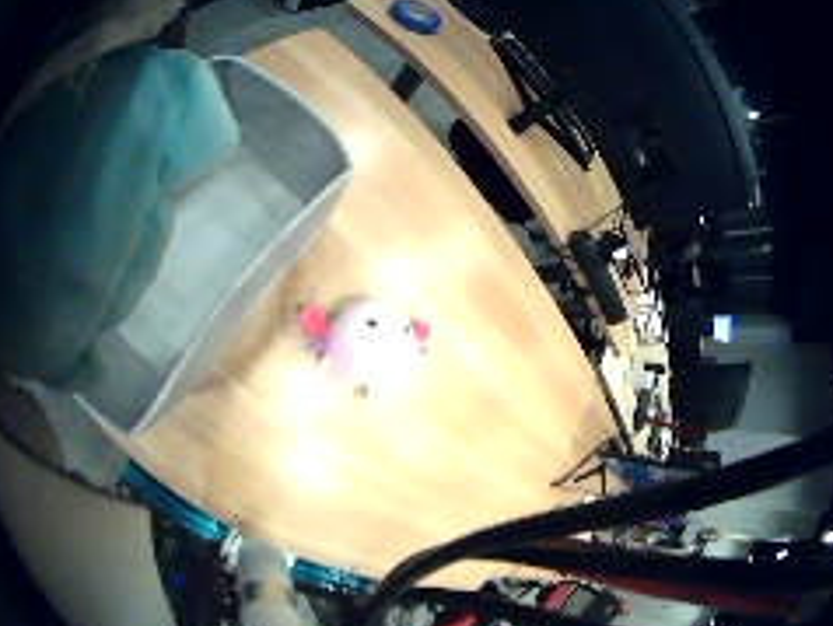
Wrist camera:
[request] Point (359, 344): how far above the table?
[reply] About 86 mm.
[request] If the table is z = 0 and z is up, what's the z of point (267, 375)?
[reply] About 0 mm.
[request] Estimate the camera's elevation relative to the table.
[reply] About 390 mm.
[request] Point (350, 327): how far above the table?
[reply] About 76 mm.
